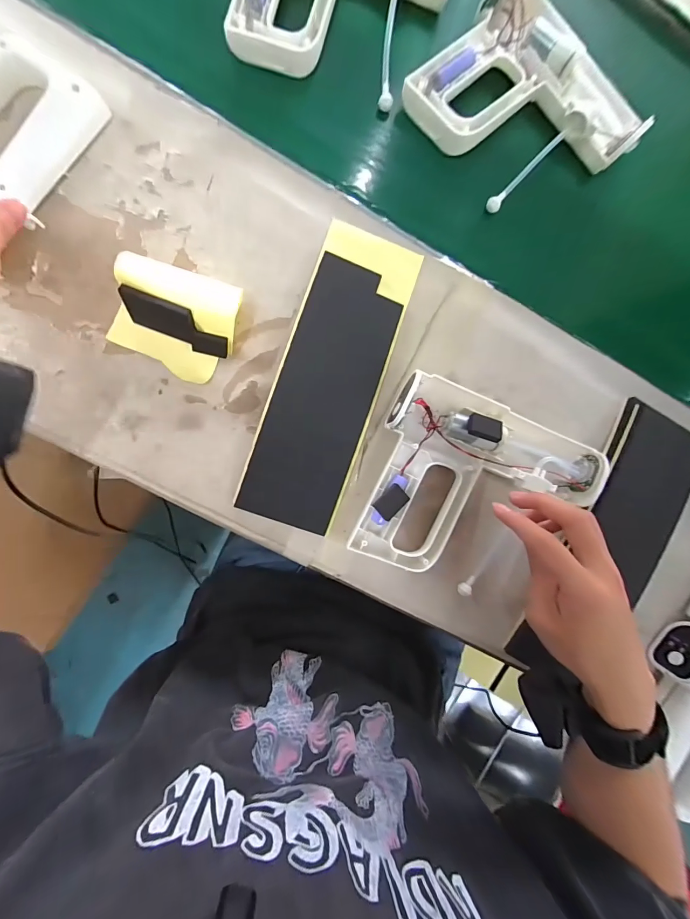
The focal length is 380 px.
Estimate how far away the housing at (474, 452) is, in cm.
36.9
